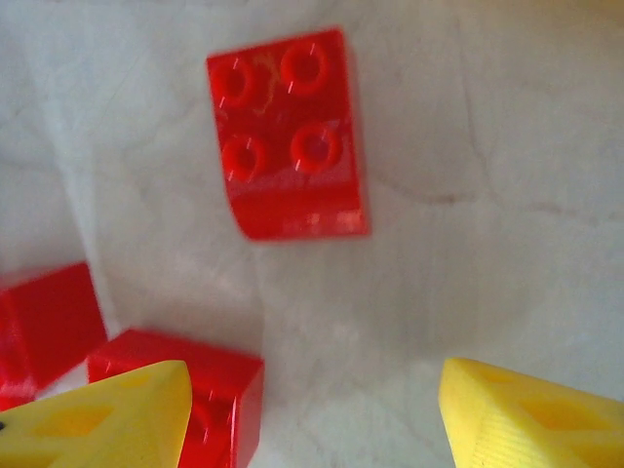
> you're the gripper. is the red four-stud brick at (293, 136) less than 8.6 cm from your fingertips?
yep
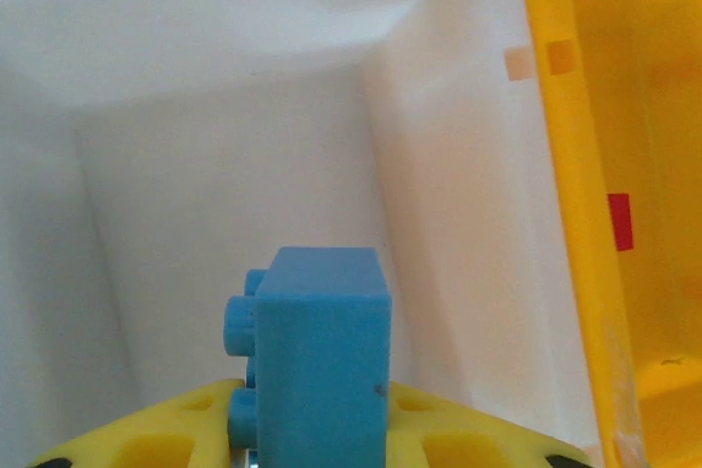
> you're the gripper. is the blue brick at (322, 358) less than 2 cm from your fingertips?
nope
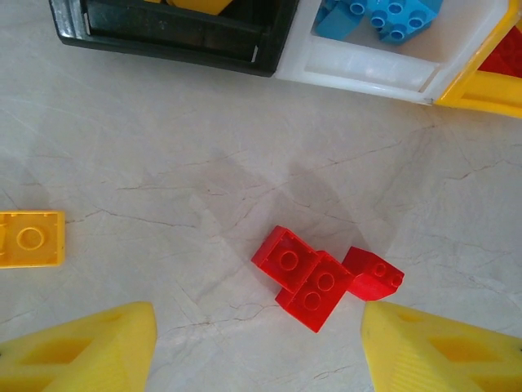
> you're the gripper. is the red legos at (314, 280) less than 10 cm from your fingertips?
nope
